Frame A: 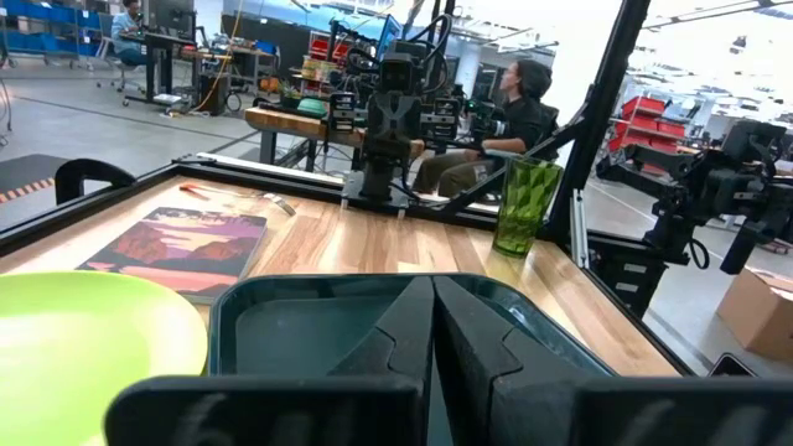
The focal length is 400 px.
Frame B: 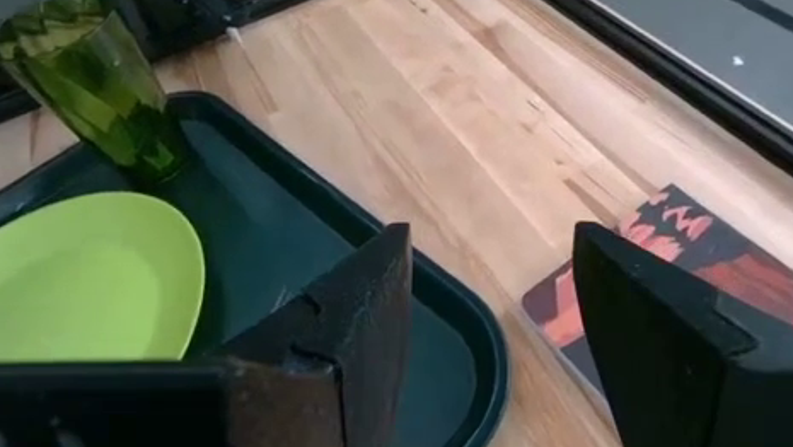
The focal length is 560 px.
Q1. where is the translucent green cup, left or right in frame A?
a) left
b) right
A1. b

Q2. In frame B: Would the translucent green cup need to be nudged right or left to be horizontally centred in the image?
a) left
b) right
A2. b

